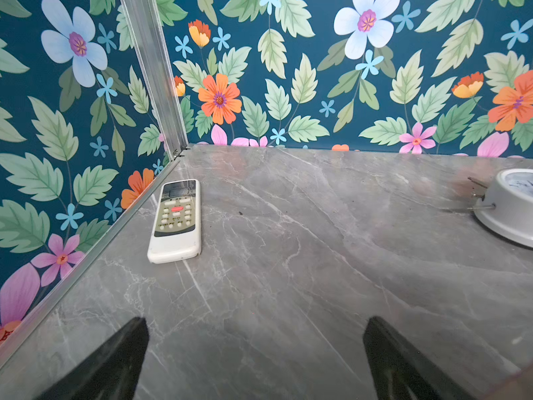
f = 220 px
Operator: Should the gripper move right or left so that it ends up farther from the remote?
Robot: Right.
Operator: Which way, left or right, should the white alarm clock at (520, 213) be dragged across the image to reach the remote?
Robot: Left.
